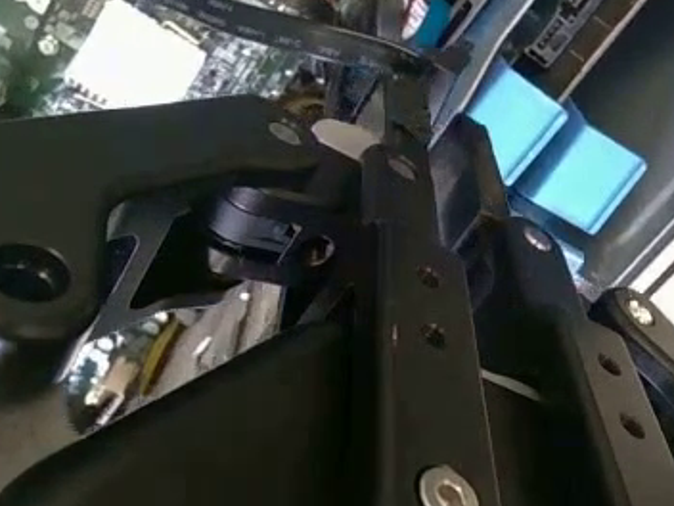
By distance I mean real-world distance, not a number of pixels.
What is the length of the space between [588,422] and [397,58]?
9.1 cm

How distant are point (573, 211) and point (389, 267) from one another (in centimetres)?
13.0

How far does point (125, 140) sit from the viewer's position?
9.3cm

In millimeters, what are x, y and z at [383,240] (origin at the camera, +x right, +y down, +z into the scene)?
(6, -2, 96)

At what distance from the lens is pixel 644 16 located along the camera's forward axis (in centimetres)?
26.7

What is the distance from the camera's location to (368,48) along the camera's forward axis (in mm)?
148

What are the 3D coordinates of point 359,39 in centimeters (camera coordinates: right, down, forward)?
(0.4, -4.2, 14.7)

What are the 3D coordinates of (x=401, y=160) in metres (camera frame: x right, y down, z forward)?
(0.010, -0.015, 0.121)

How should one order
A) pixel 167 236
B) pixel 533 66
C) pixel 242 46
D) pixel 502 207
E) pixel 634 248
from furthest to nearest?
pixel 242 46 → pixel 634 248 → pixel 533 66 → pixel 502 207 → pixel 167 236

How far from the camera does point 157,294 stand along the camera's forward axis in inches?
4.04

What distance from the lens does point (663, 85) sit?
0.785ft

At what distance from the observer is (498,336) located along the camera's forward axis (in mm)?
107

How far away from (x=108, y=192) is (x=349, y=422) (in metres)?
0.036

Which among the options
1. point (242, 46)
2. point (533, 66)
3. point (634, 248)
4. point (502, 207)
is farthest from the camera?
point (242, 46)

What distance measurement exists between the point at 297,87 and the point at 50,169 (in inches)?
9.70

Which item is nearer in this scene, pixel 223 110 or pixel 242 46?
pixel 223 110

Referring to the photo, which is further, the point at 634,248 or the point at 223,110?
the point at 634,248

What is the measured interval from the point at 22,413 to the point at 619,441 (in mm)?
58

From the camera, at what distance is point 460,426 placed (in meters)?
0.074

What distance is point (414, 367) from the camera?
78 millimetres

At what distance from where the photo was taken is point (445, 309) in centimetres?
8.9

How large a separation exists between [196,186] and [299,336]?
2.4 cm

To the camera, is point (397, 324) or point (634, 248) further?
point (634, 248)
